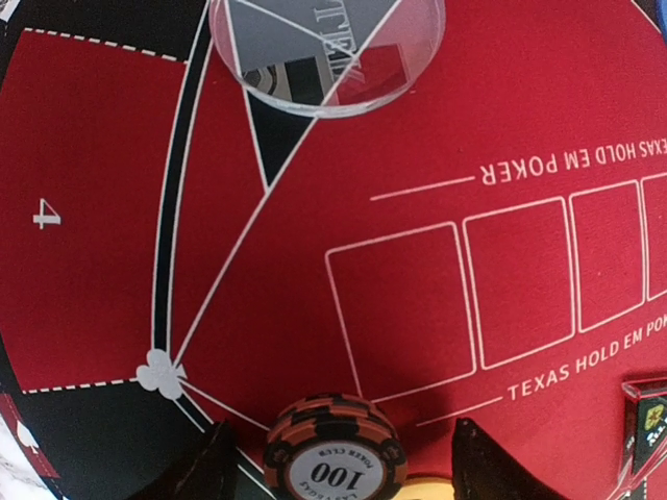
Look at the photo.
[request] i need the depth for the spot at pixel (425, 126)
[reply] approx. 8.5 centimeters
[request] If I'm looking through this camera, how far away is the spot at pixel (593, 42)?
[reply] approx. 8.3 centimeters
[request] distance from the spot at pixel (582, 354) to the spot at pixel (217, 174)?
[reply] approx. 12.7 centimeters
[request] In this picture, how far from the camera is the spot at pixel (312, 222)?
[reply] approx. 8.7 centimeters
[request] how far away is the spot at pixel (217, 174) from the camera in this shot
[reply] approx. 8.5 centimeters
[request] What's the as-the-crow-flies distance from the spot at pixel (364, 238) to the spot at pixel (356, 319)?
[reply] approx. 2.1 centimeters
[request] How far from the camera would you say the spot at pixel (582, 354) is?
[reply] approx. 9.7 centimeters
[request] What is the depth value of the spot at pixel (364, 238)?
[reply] approx. 8.9 centimeters
